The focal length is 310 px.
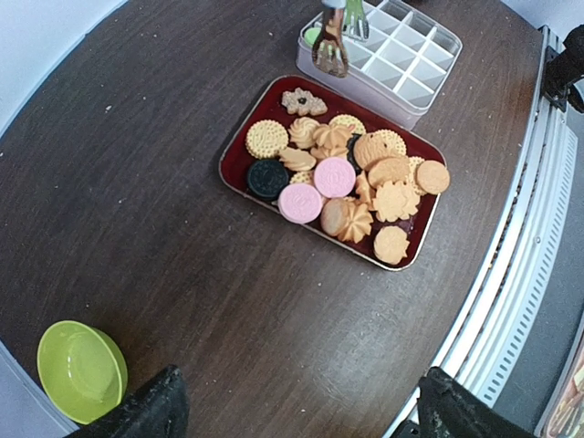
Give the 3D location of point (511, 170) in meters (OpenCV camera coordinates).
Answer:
(0.315, -0.087, 0.379)

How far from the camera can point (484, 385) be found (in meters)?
0.314

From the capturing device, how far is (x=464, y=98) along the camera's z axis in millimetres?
394

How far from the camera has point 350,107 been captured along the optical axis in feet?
1.164

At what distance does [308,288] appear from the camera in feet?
1.060

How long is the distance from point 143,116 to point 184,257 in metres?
0.194

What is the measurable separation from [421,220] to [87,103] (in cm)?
47.4

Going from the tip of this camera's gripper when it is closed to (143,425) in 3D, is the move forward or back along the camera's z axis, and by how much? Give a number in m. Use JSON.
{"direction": "back", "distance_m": 0.030}

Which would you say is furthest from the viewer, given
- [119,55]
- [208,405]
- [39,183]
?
[119,55]

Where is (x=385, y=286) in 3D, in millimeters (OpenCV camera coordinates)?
(96, 65, 330)

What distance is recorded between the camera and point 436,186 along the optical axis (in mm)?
332

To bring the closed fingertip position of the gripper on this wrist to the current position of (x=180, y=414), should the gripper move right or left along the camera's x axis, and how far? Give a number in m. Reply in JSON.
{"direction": "left", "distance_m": 0.042}

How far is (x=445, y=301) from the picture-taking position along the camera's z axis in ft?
1.093

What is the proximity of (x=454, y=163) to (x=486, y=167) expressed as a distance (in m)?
0.057

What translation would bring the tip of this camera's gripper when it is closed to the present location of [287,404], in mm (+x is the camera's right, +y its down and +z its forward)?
(-14, 138, 203)

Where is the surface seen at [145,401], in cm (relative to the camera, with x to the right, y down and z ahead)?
(-4.2, 4.7, 6.8)

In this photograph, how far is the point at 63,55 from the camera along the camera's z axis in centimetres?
35.6

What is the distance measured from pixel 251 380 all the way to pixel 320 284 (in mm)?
130

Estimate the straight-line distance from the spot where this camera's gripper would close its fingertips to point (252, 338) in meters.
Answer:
0.230

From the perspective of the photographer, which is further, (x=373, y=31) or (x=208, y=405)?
(x=373, y=31)

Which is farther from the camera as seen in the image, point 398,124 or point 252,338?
point 398,124

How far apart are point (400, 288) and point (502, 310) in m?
0.159

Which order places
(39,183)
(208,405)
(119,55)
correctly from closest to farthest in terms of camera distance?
(208,405), (39,183), (119,55)

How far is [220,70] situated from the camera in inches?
14.37

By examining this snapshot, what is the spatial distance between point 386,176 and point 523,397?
37.2 centimetres

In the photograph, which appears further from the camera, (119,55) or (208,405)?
(119,55)

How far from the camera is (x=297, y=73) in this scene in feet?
1.226
